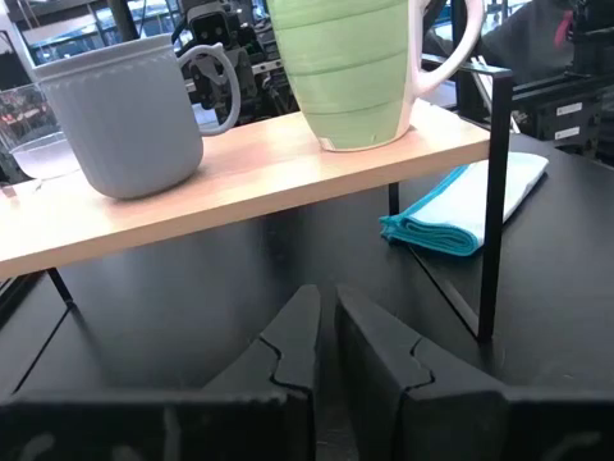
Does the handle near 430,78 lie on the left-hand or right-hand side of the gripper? right
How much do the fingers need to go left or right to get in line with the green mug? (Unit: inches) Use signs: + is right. 0.8
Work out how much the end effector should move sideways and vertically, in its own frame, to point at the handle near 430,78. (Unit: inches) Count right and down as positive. [2.9, -2.3]
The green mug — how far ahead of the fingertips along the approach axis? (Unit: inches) 5.6
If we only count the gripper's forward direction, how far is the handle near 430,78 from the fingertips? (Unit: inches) 6.8
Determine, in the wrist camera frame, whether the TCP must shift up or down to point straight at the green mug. up
